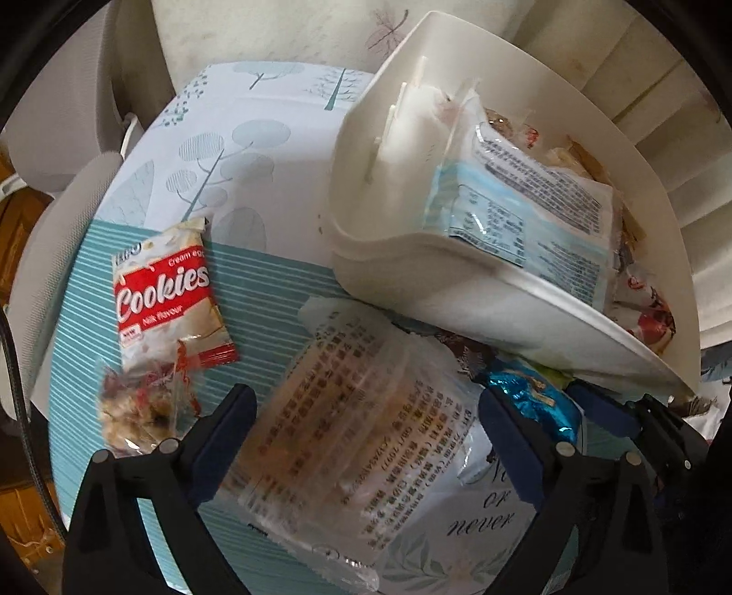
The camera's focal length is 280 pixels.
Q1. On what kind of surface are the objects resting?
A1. They are resting on a table covered with a white and teal cloth printed with plant designs.

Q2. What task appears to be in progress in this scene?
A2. Sorting packaged snacks

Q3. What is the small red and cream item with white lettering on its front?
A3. It is a packet of milk-flavoured cookies.

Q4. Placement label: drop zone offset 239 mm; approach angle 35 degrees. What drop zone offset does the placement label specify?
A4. The placement label specifies a drop zone offset of 239 mm.

Q5. Identify whichever of the patterned tablecloth at pixel (151, 183) and pixel (415, 100) lies farther from the camera.
A5. pixel (415, 100)

Q6. Could you work out the distance between pixel (212, 313) and the patterned tablecloth at pixel (151, 183)? Answer in centimetres. No need to be exact.
A6. about 11cm

